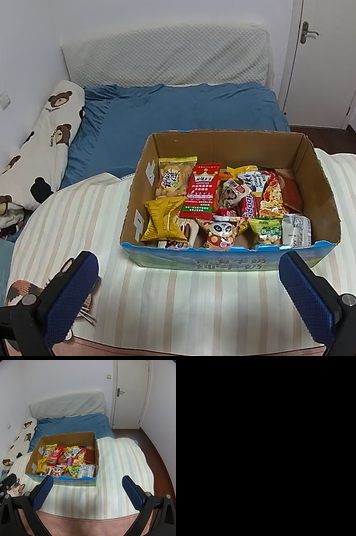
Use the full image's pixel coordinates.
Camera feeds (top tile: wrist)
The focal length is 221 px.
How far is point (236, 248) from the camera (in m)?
0.280
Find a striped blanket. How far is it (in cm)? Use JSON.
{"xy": [222, 300], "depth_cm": 33.4}
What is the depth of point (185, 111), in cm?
124.3
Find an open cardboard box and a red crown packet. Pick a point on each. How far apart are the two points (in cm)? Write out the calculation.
Open cardboard box: at (316, 174), depth ≈ 36.7 cm
Red crown packet: at (202, 190), depth ≈ 41.8 cm
Difference in the image plane ≈ 21.6 cm
Depth difference = 41.8 − 36.7 = 5.1 cm
Distance = √(difference in the image plane² + depth difference²) = √(21.6² + 5.1²) = 22.2 cm
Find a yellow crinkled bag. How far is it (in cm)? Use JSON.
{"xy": [163, 219], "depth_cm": 36.3}
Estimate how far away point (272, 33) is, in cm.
122.9
